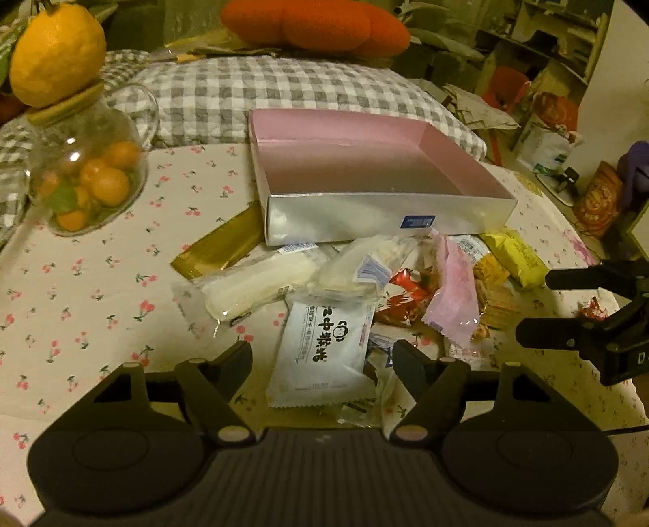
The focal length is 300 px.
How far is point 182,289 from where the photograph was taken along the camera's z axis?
20.4cm

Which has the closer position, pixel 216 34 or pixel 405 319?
pixel 405 319

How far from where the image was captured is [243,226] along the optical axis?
0.238 meters

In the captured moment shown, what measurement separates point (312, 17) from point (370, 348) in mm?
463

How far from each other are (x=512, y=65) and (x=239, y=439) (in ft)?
8.209

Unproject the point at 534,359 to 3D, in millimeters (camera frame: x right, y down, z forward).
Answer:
(183, 72, 204)

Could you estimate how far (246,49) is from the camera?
1.324 ft

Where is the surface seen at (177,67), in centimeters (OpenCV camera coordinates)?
(-21.4, -31.0, 33.1)

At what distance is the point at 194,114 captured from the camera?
0.298 metres

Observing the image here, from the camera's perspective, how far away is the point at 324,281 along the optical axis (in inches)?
7.03

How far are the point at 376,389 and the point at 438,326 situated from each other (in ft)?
0.191

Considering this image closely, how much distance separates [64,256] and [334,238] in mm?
247

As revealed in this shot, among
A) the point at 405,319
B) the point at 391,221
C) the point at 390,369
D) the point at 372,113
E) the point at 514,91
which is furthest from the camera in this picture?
the point at 514,91

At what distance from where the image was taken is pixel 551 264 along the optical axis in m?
0.298

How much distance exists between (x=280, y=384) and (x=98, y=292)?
159mm

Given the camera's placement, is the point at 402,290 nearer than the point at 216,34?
Yes

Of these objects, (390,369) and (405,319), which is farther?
(405,319)

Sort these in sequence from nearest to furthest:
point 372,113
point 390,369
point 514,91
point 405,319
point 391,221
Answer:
point 390,369, point 405,319, point 391,221, point 372,113, point 514,91

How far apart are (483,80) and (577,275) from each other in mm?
2223

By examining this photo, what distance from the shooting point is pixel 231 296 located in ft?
0.607

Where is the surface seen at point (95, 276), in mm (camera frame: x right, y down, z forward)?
(-185, 1, 196)

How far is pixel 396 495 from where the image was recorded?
0.041 m

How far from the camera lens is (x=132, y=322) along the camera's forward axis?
0.180 meters
